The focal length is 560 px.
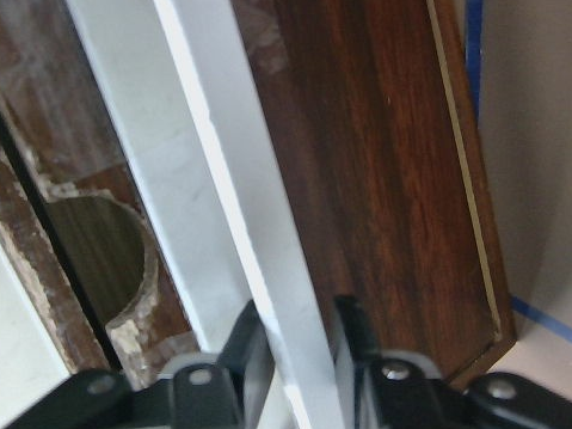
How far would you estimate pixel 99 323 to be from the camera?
0.614ft

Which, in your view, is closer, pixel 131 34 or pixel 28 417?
pixel 28 417

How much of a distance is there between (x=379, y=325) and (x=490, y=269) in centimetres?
7.2

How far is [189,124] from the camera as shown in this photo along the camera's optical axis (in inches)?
5.64

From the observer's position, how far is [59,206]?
17.1 centimetres

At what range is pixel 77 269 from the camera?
0.590 feet

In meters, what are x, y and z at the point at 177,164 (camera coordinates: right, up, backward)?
(-0.028, 0.013, -0.144)

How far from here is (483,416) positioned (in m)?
0.103

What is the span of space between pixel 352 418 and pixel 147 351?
0.094 meters

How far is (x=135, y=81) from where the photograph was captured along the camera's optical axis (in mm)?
137

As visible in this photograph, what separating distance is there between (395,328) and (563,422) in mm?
168

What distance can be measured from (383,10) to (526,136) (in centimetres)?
8.7

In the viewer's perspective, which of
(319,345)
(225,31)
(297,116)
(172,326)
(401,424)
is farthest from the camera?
(297,116)

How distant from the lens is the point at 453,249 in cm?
27.2

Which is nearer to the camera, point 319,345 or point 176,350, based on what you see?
point 319,345

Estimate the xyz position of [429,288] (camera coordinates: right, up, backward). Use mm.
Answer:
(67, -35, -269)

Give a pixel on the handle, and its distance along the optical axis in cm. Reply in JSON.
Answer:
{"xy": [226, 173], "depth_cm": 12.0}

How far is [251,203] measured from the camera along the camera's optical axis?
124 millimetres
